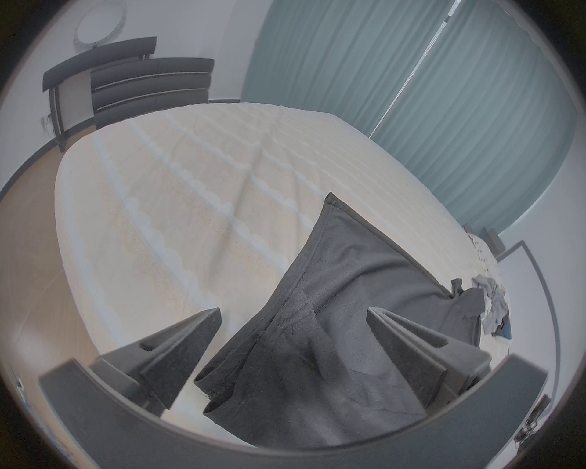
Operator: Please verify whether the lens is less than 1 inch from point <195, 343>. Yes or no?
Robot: no
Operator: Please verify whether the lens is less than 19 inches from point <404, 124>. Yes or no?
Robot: no
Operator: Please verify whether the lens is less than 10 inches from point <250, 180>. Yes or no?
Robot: yes
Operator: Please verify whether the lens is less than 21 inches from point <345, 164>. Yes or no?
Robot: yes
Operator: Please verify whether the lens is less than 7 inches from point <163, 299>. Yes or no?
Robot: yes
